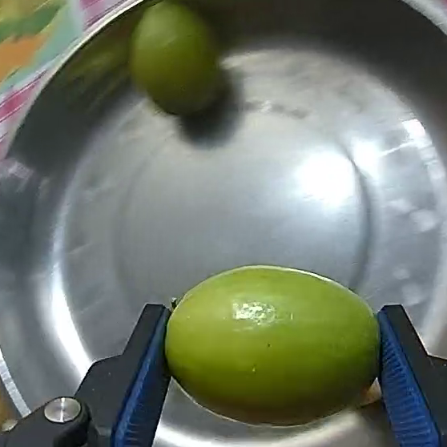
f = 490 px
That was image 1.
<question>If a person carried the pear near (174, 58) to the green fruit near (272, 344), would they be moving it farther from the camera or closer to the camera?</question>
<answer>closer</answer>
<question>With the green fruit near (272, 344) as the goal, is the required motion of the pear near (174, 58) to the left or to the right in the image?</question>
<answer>right</answer>
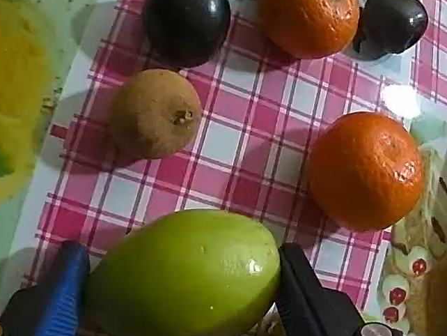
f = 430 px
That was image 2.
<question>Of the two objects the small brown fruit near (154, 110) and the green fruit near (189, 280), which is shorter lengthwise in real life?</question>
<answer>the small brown fruit</answer>
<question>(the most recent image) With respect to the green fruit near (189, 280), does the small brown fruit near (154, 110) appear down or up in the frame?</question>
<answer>up</answer>
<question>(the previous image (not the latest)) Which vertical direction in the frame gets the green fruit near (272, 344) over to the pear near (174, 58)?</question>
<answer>up</answer>
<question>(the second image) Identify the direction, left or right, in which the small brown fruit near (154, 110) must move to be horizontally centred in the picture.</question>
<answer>right</answer>
